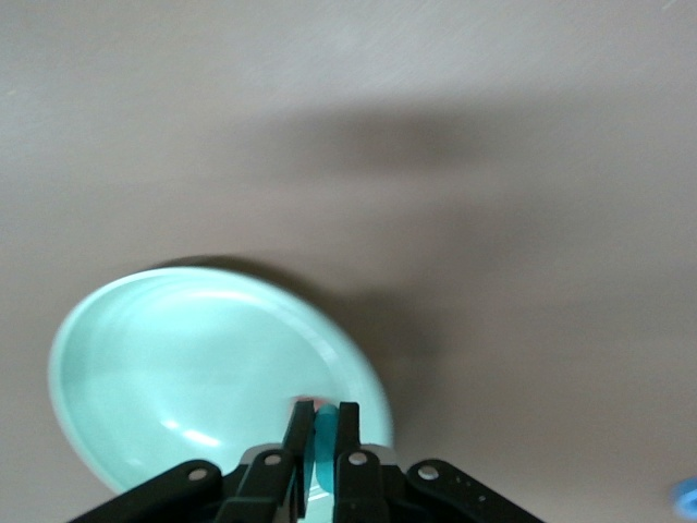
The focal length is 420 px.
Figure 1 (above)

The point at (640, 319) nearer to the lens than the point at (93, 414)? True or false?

True.

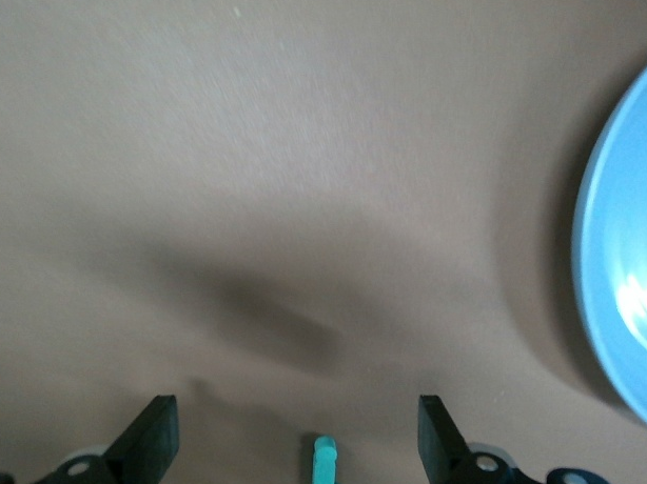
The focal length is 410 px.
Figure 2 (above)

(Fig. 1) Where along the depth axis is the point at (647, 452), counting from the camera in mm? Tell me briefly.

I'd estimate 248 mm.

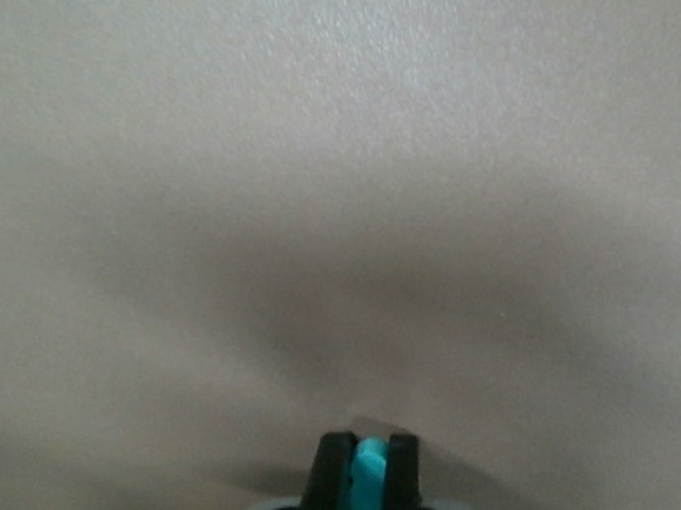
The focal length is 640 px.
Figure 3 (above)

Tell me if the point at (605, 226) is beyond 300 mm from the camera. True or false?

False.

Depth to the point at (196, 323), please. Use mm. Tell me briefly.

About 157 mm from the camera.

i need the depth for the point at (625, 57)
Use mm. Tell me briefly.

The camera is 138 mm from the point at (625, 57).

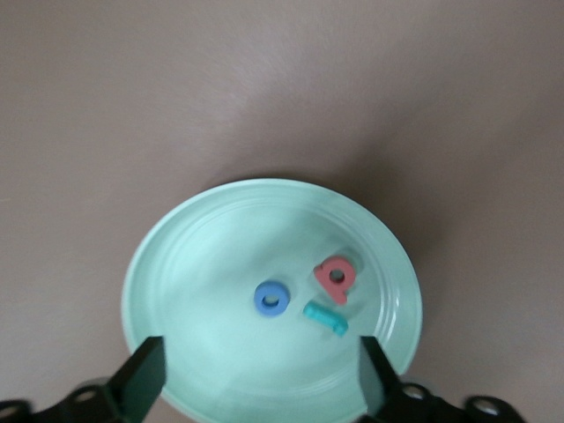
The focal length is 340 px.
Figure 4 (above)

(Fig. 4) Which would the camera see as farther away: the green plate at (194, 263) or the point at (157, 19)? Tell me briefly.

the green plate at (194, 263)

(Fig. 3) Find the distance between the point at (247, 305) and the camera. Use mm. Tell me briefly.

About 155 mm.

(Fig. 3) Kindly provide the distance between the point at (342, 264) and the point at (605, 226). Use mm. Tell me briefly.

About 63 mm.

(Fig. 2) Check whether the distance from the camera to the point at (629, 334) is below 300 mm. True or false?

True.

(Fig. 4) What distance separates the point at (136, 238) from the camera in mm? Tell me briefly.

Approximately 240 mm.

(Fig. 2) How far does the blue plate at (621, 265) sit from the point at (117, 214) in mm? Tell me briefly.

roughly 211 mm

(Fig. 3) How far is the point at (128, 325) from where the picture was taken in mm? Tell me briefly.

The depth is 159 mm.

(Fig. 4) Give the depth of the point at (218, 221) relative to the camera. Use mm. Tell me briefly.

The camera is 225 mm from the point at (218, 221).

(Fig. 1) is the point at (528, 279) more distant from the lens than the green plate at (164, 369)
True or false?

False.

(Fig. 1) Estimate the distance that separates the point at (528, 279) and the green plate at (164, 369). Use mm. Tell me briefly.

About 215 mm apart.

